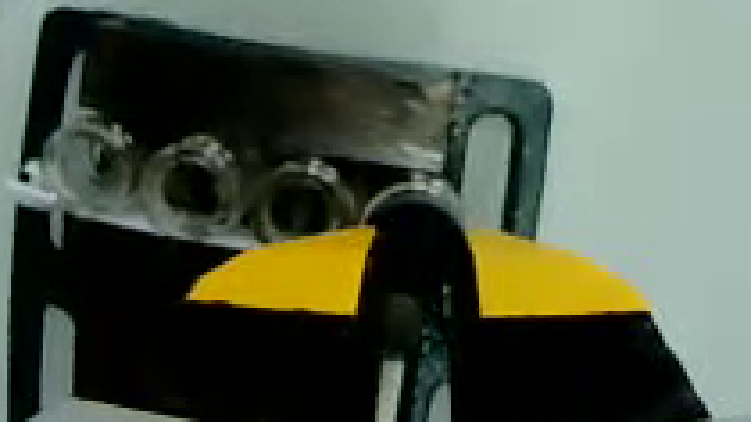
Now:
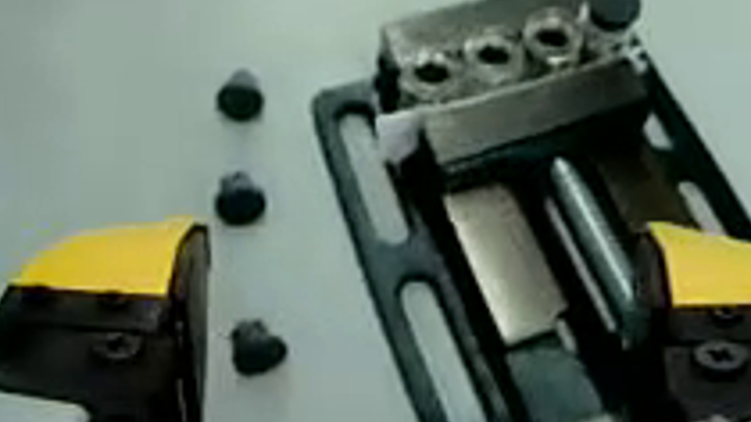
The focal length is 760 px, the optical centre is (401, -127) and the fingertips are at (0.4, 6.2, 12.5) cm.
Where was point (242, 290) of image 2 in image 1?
out of view
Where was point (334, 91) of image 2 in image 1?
[79, 15]
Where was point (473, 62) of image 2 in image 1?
[156, 182]
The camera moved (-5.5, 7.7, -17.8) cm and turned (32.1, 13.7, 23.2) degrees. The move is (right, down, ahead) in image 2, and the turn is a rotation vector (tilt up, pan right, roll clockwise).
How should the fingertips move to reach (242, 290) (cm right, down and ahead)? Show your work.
Same point in image 1: out of view, so can't triangulate
Depth ≈ 22.7 cm
Right of the camera ≈ -5.4 cm
Down from the camera ≈ 14.2 cm
From the fingertips = (right, down, depth) − fingertips = (-5.4, 14.2, 22.7) − (0.4, 6.2, 12.5) = (-5.8, 8.0, 10.2) cm
Would the fingertips close on that exact spot? no
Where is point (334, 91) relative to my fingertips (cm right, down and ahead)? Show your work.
Same point in image 1: (79, 15)
Lens distortion: significant, but it mostly cancels in the depth
Corrected for the turn = (79, 15) rotated by (-32.1, -13.7, -23.2) degrees = (-118, 931)
Shift in y = 931 − 91 = 840 px
Pixels from centre = 931 − (-127) = 1058 px
Depth = (focal length × move down − pixels from centre × move ahead) / shift = (760 × 7.7 − 1058 × (-17.8)) / 840 = (5852 − (-18832.4)) / 840 = 24684.4 / 840 = 29.4 cm
Right of the camera ≈ -2.7 cm
Down from the camera ≈ 8.7 cm
From the fingertips = (right, down, depth) − fingertips = (-2.7, 8.7, 29.4) − (0.4, 6.2, 12.5) = (-3.1, 2.5, 16.9) cm
Would the fingertips close on that exact spot? no
